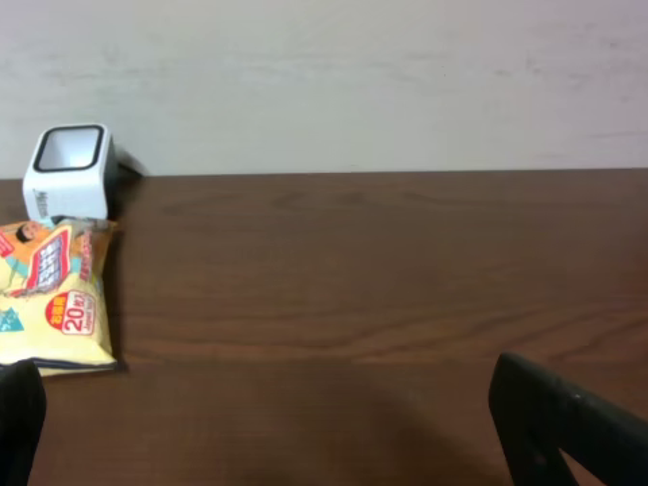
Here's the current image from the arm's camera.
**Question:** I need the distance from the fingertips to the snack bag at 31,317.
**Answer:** about 0.258 meters

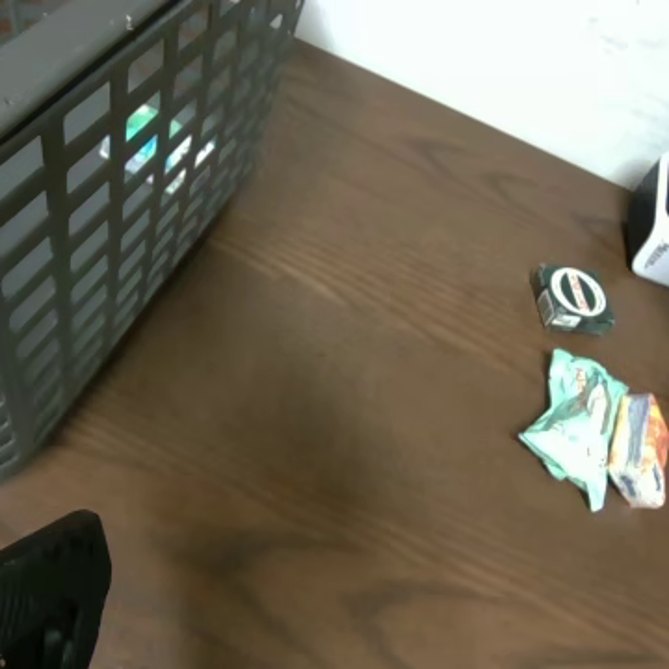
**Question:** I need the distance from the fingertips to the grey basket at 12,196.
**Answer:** about 0.158 meters

